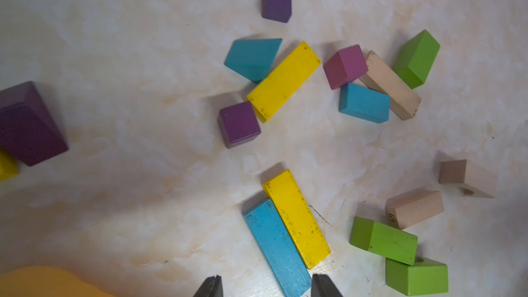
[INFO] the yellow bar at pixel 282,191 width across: 29 mm
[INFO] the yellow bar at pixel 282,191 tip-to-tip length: 90 mm
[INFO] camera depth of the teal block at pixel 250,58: 206 mm
